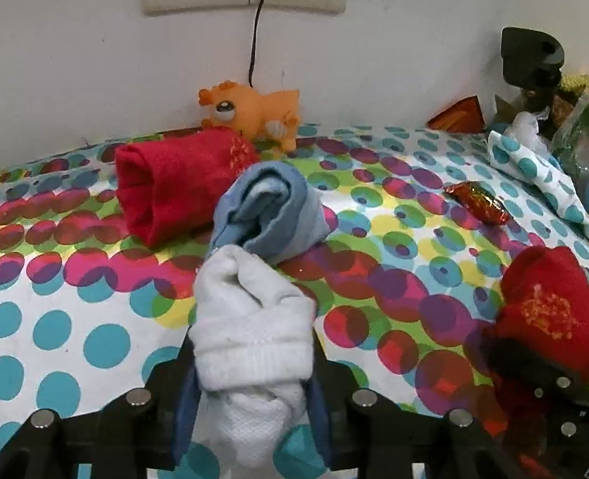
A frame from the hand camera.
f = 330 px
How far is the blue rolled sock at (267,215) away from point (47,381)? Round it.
5 in
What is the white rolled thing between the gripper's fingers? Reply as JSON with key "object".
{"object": "rolled sock"}
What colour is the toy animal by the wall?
Orange
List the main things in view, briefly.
Rolled cloth items, toy animal, shiny wrapper, spotted tablecloth, black gripper, cable
